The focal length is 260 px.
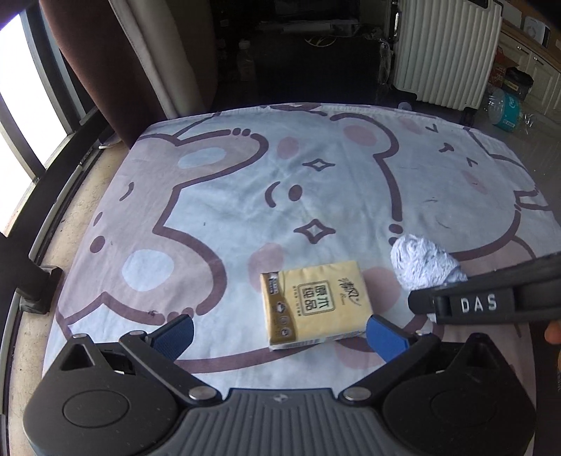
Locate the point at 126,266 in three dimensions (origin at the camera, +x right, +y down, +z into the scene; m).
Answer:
(-0.159, 0.012, 0.239)

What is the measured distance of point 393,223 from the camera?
0.24 meters

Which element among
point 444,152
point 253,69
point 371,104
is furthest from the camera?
point 371,104

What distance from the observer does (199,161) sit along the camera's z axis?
12.47 inches

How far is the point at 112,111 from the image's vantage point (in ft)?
1.05

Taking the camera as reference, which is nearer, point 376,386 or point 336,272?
point 376,386

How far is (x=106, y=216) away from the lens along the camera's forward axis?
0.28 meters

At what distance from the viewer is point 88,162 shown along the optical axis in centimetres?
46.2

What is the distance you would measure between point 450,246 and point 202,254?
246 millimetres

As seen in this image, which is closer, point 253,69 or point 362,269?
point 362,269

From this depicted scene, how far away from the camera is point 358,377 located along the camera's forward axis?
170 millimetres

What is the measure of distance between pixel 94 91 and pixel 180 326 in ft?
1.33

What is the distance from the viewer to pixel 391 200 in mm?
260

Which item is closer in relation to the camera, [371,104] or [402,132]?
[402,132]

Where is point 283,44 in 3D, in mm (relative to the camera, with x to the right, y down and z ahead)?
(11, -546, 515)

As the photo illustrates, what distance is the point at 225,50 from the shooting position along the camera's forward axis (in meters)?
0.69

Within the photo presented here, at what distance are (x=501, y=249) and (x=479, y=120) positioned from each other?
3.011 ft

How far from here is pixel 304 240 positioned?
0.24 m

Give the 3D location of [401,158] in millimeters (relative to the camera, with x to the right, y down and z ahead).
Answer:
(161, -127, 300)

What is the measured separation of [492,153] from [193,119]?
20.51 inches

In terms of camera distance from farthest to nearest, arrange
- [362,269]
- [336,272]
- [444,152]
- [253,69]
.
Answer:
[253,69] → [444,152] → [362,269] → [336,272]

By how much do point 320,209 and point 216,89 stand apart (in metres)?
0.66

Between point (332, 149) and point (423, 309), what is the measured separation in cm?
23.1
